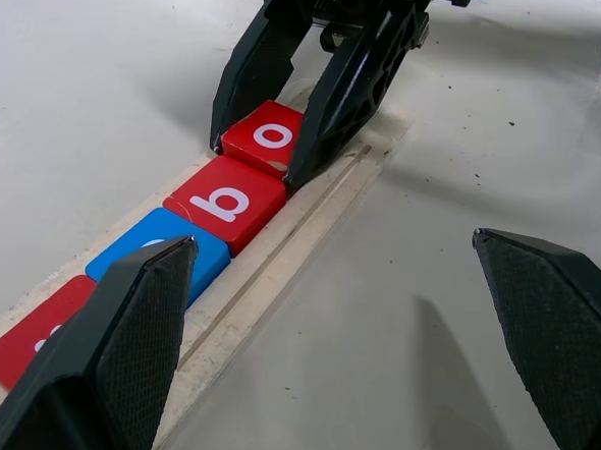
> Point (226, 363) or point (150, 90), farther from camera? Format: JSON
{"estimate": "point (150, 90)"}
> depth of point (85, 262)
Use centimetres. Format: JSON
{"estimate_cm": 12.7}
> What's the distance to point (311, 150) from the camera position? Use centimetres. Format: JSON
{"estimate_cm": 13.5}
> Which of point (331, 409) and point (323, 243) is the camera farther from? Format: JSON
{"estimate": "point (323, 243)"}
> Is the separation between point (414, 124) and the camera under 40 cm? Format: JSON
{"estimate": true}
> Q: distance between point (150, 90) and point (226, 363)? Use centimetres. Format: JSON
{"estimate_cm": 14.9}
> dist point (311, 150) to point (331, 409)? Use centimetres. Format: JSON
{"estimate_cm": 8.0}
